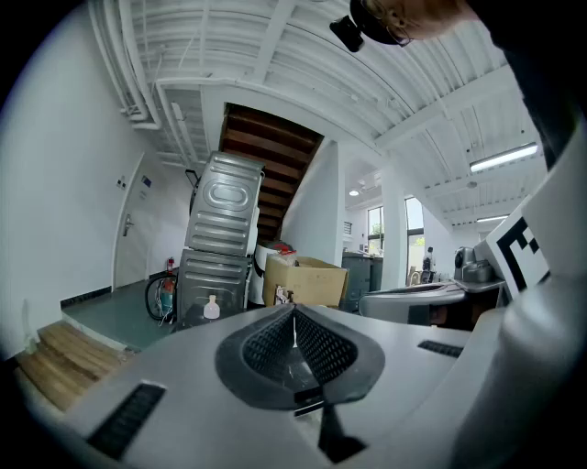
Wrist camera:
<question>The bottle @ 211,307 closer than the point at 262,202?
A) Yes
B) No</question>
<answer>A</answer>
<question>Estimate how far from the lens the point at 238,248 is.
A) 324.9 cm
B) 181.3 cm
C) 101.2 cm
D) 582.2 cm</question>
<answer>C</answer>
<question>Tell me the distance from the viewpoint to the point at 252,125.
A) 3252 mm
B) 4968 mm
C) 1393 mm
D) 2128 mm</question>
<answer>C</answer>
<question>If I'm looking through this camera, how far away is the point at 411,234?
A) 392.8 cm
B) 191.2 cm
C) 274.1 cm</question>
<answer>A</answer>
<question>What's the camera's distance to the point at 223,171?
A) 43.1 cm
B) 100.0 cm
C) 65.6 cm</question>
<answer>B</answer>
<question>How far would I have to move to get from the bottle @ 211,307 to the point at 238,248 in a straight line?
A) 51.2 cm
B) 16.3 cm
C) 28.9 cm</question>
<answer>A</answer>
